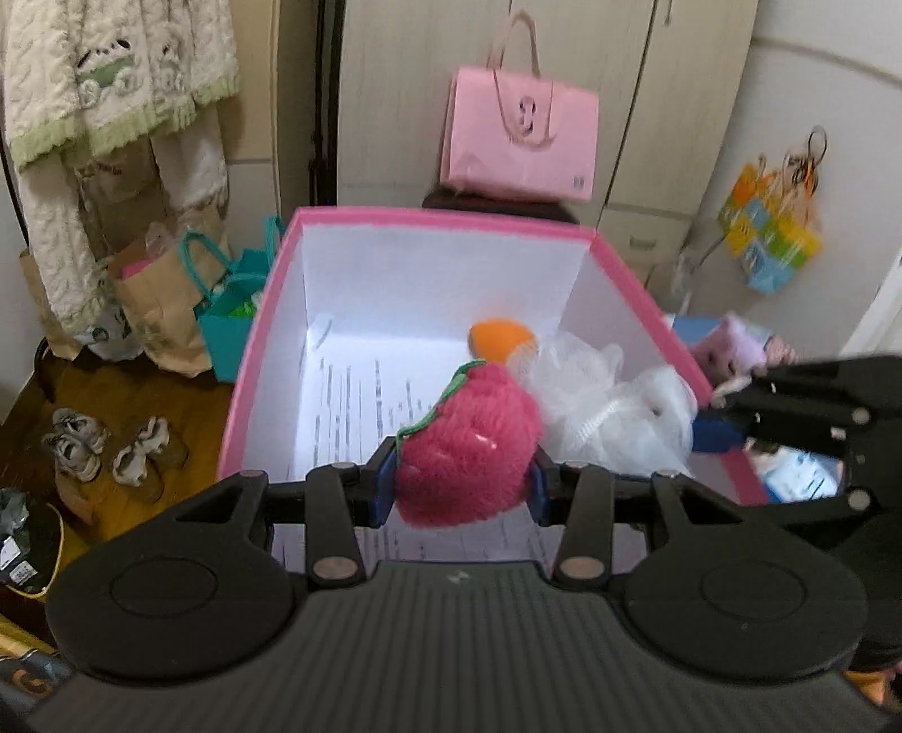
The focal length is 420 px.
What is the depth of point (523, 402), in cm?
14.1
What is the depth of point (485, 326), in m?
0.310
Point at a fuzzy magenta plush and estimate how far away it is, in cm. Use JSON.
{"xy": [461, 469], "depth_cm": 12.0}
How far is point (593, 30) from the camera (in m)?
0.718
